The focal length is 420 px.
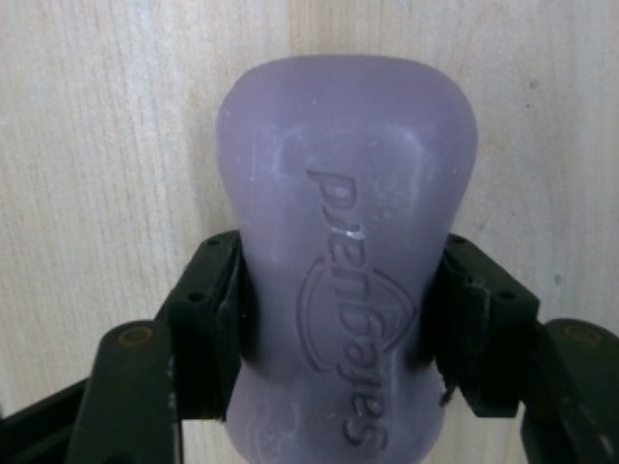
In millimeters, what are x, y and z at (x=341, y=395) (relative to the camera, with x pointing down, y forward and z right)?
(31, 80, 6)

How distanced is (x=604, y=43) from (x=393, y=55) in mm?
54

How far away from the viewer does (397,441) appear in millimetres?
82

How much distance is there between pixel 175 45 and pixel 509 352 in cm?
9.9

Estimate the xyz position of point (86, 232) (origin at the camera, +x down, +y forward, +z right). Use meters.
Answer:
(0.000, 0.110, -0.060)

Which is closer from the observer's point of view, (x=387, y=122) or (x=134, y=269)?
(x=387, y=122)

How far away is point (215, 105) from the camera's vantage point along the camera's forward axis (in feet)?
0.345

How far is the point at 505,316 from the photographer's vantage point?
71mm

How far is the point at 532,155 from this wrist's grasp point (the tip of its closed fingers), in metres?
0.059

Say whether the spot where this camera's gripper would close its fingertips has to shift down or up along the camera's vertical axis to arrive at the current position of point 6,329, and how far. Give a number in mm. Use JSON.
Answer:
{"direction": "down", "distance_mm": 21}

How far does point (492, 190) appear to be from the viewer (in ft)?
0.375

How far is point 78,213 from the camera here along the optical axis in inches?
4.27

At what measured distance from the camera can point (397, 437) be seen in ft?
0.269

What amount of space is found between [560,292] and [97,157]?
13.2 centimetres

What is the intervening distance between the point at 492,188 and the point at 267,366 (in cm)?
7.6

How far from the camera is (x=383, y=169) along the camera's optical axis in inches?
2.89

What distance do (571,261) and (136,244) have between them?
0.397 ft

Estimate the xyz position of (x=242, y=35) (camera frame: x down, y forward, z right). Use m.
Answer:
(-0.048, 0.102, -0.016)

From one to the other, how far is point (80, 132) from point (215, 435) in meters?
0.092

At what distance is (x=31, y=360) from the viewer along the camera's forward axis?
0.383 ft

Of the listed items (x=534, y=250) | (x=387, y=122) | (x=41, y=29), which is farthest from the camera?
(x=534, y=250)

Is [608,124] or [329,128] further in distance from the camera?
[608,124]

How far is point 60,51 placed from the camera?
0.327ft

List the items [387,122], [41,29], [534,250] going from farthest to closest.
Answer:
[534,250] > [41,29] > [387,122]

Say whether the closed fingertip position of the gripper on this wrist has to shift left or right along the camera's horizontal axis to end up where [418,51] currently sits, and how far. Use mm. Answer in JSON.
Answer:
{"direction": "right", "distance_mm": 20}

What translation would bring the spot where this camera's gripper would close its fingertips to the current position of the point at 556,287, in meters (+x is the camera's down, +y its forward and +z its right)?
(0.009, 0.009, 0.063)
